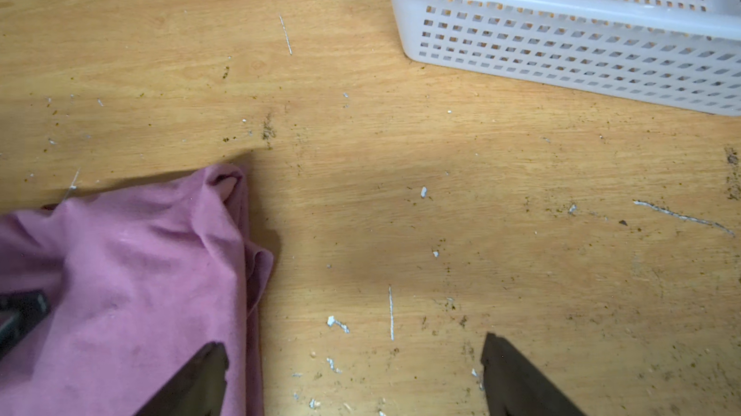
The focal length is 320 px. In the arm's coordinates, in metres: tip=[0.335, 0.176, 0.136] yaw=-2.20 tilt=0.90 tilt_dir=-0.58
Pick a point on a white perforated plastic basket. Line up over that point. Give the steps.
White perforated plastic basket: at (643, 10)
Spot straight below the gripper: (356, 345)
Error right in the image ≈ 0.156 m
Error up in the image ≈ 0.152 m
Image right, in the arm's axes = (cos(yaw), sin(yaw)) = (cos(-2.20), sin(-2.20)) = (-0.589, -0.808)
Image up, in the arm's axes = (-sin(yaw), cos(yaw)) = (0.808, -0.589)
Move = error right × image right + error up × image up = 0.156 × (-0.589, -0.808) + 0.152 × (0.808, -0.589) = (0.031, -0.216) m
New position = tip + move = (0.335, 0.176) + (0.031, -0.216) = (0.366, -0.040) m
Length of the move = √(0.031² + (-0.216)²) = 0.218 m
Lined up before the move (within 0.02 m)? 0.218 ≥ 0.02, so no
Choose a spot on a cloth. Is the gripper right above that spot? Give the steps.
Cloth: at (148, 269)
Spot straight below the gripper: (356, 345)
Error right in the image ≈ -0.138 m
Error up in the image ≈ 0.042 m
Image right, in the arm's axes = (cos(yaw), sin(yaw)) = (cos(-2.20), sin(-2.20)) = (-0.589, -0.808)
Image up, in the arm's axes = (-sin(yaw), cos(yaw)) = (0.808, -0.589)
Move = error right × image right + error up × image up = -0.138 × (-0.589, -0.808) + 0.042 × (0.808, -0.589) = (0.115, 0.087) m
New position = tip + move = (0.335, 0.176) + (0.115, 0.087) = (0.450, 0.263) m
Length of the move = √(0.115² + 0.087²) = 0.144 m
Lined up (within 0.02 m)? 0.144 ≥ 0.02, so no
